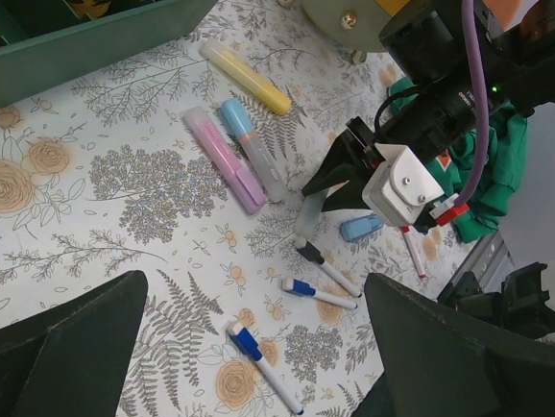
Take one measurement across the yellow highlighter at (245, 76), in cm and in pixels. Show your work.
Real span ≈ 11.8 cm
Endpoints: (205, 43), (288, 111)
Span in pixels = √((288 - 205)² + (111 - 43)²) = 107 px
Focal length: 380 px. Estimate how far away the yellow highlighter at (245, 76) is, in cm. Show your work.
Depth = focal length · real span / span in pixels = 380 · 11.8 / 107 = 41.9 cm
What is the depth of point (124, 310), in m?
0.127
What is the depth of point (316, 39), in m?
0.554
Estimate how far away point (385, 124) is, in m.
0.358
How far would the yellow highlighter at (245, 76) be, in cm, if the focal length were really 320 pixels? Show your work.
Depth = focal length · real span / span in pixels = 320 · 11.8 / 107 = 35.3 cm
